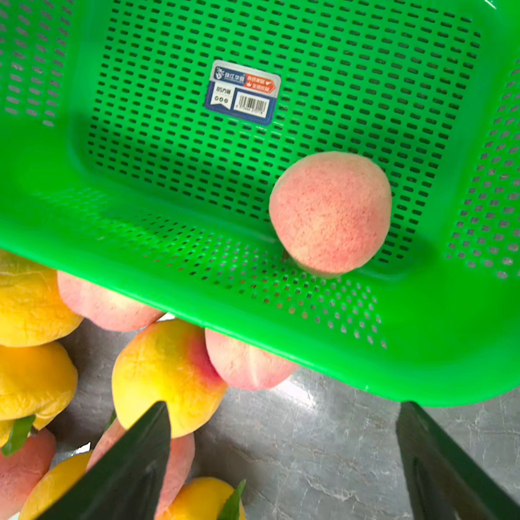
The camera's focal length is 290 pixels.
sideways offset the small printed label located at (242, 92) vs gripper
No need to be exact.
Left: 0.03 m
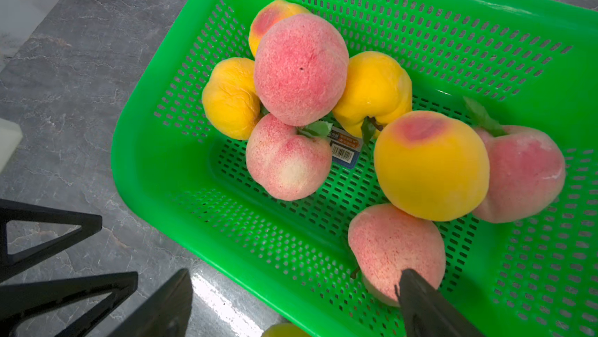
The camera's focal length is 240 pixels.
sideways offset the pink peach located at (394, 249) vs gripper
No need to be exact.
Right: 0.07 m
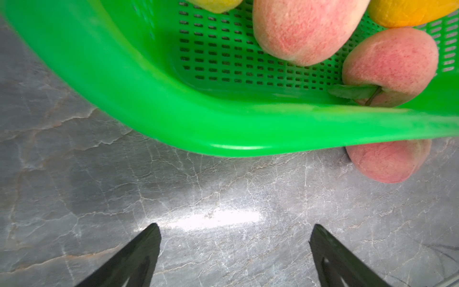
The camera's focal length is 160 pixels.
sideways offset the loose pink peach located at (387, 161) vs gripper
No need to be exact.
Right: 0.16 m
